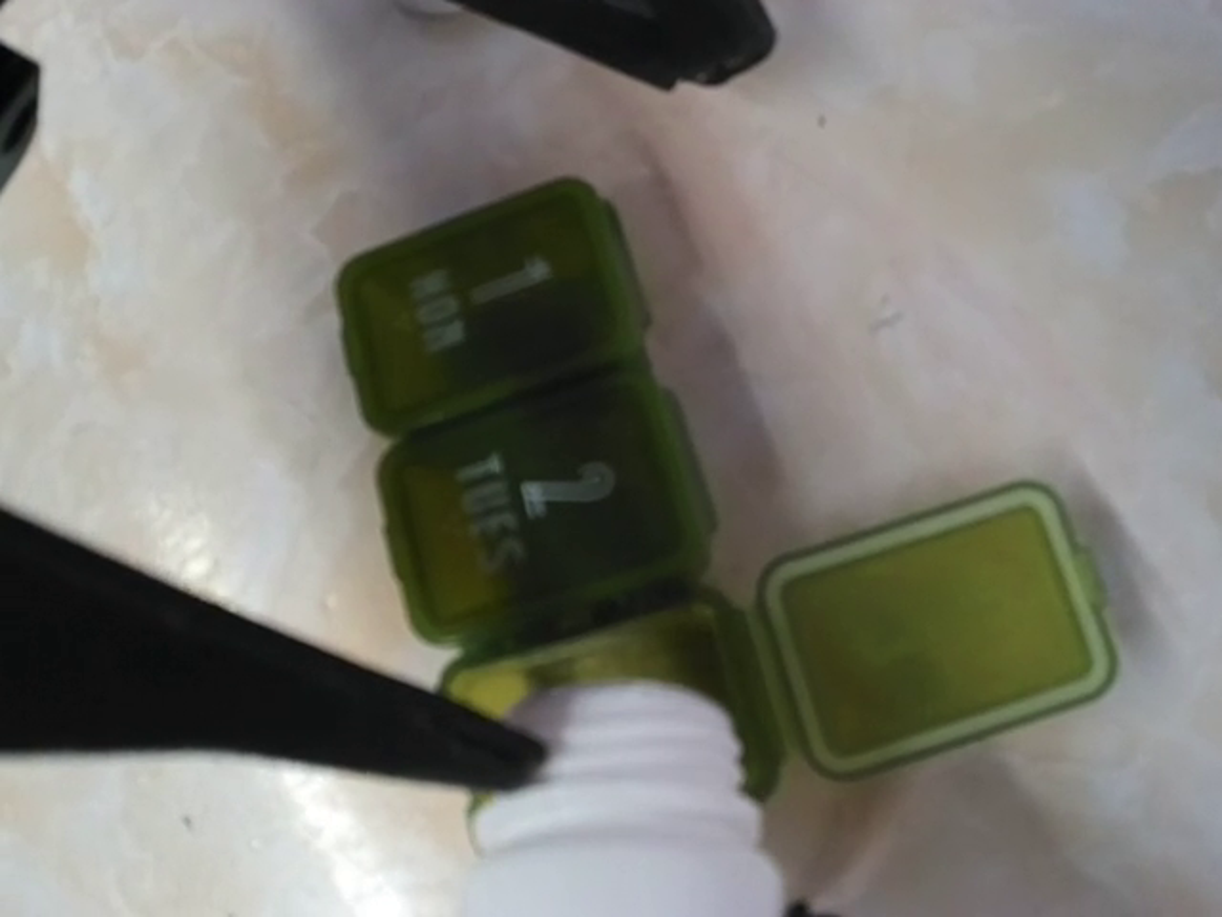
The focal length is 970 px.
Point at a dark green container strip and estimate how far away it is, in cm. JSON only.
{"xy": [506, 300], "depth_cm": 13.0}
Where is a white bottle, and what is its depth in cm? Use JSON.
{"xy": [634, 826], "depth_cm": 8.4}
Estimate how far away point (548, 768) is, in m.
0.089
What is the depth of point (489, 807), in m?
0.090
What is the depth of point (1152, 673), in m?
0.126
